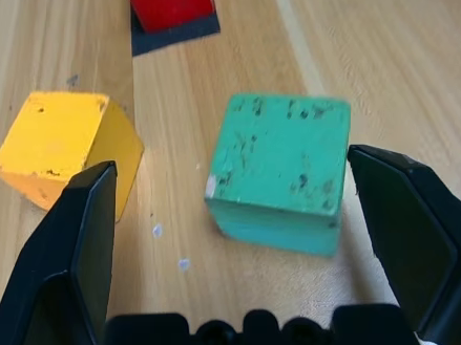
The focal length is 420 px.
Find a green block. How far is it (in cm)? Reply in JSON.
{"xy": [279, 171], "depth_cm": 12.3}
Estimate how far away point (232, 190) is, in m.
0.12
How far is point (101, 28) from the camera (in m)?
0.24
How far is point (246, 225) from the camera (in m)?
0.14
